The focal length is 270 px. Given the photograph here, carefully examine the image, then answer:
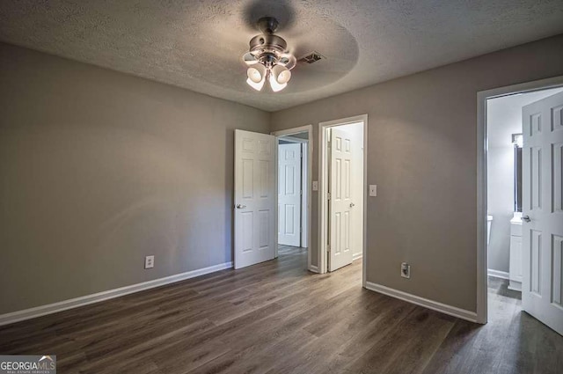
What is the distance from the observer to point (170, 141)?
322 centimetres

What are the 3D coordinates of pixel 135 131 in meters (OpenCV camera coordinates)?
(-1.61, -0.61, 2.96)

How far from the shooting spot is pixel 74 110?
259cm

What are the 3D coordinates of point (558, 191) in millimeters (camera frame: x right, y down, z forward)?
(2263, 36, 2201)

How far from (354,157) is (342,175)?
450mm

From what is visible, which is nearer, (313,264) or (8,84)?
(8,84)

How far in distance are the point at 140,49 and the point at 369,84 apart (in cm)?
236

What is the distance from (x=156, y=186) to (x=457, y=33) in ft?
10.5

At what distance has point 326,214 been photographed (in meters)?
3.67

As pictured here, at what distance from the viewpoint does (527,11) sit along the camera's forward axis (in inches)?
69.8

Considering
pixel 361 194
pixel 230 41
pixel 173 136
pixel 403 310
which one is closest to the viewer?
pixel 230 41

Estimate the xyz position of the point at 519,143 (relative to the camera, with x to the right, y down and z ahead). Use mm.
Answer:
(2906, -537, 3287)

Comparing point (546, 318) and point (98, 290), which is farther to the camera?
point (98, 290)

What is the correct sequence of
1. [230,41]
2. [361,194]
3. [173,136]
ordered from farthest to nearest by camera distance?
[361,194]
[173,136]
[230,41]

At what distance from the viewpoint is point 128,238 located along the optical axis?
2920mm

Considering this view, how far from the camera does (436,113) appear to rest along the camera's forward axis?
2611 mm

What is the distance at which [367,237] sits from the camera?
314 cm

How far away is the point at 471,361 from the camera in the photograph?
1.85m

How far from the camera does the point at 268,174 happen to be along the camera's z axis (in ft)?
13.8

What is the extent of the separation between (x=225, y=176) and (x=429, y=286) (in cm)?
276

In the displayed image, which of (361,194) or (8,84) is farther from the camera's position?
(361,194)

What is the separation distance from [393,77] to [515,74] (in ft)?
3.29

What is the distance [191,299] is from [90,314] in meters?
0.88
